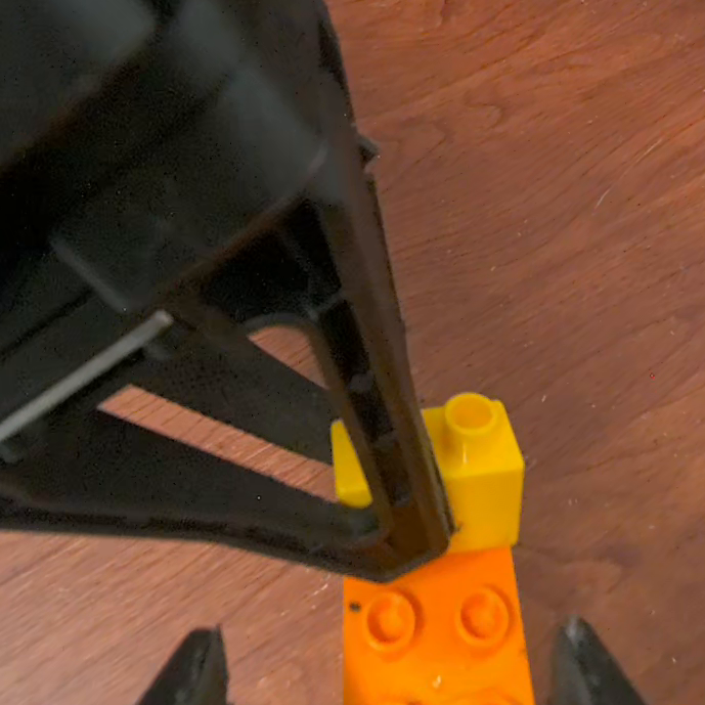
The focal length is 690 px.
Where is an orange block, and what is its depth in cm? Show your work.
Position in the image: (436, 647)
Endpoints: (344, 673), (527, 663)
Apparent size = sqrt((527 - 344)^2 + (673 - 663)^2) = 183 px
True size ≈ 2.9 cm
Distance = focal length * true size / apparent size = 690 * 2.9 / 183 = 10.9 cm
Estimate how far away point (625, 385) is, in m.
0.222
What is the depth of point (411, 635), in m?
0.109
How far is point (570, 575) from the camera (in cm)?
18.3
